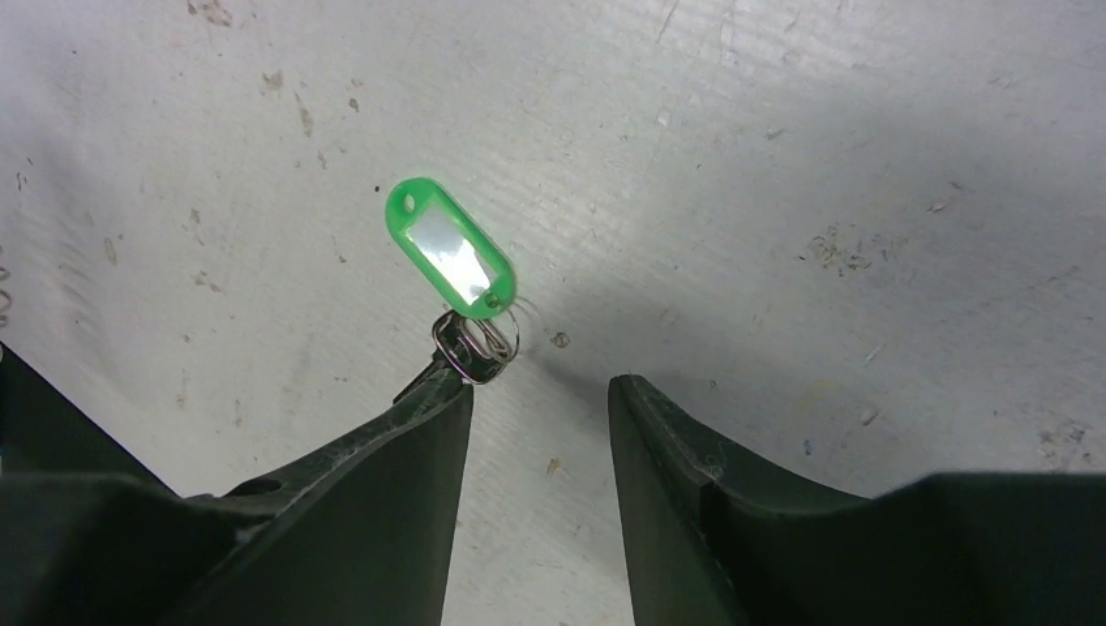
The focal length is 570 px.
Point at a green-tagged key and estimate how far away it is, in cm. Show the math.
Location: (448, 247)
Endpoints: (394, 188), (504, 310)
Size in the image = sqrt((504 - 394)**2 + (310 - 188)**2) = 164 px
Real size ~ 4.9 cm
Depth = focal length * real size / size in the image = 570 * 4.9 / 164 = 17.0 cm
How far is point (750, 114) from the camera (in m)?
0.128
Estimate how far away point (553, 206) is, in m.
0.154
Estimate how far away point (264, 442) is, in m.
0.238
